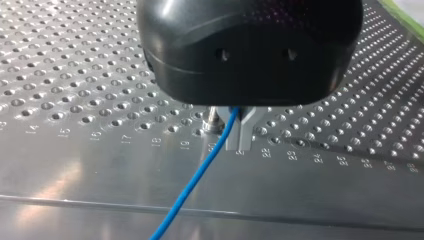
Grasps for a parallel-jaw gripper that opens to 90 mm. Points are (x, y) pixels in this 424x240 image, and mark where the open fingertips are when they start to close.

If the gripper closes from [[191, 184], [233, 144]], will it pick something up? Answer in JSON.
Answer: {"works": true}

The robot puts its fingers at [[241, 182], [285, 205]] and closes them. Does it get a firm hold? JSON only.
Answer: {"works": false, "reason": "misses"}

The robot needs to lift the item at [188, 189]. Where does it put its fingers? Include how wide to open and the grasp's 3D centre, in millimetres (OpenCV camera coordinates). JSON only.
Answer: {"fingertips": [[184, 169], [228, 193]], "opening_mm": 28, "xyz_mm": [-5, 29, 171]}

